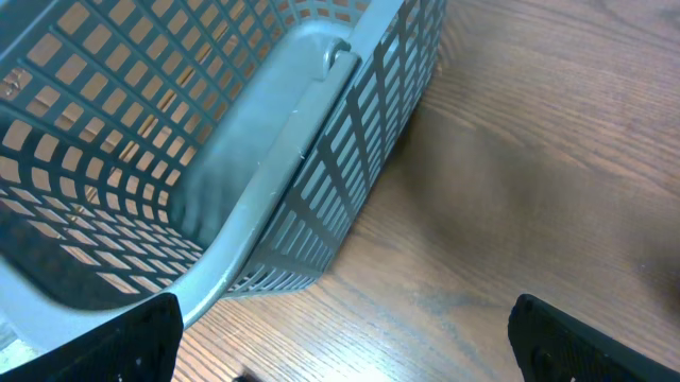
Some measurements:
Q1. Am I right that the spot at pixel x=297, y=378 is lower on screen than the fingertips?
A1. Yes.

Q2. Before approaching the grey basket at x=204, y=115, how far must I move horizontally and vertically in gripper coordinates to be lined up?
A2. You'd move 17.8 centimeters left and 3.4 centimeters down.

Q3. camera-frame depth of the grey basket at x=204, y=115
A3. The grey basket sits about 44.2 centimeters away.

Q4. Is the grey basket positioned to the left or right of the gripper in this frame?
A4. Left, as far as I can tell.

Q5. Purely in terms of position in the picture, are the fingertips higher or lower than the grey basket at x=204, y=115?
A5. The fingertips are lower in the picture.

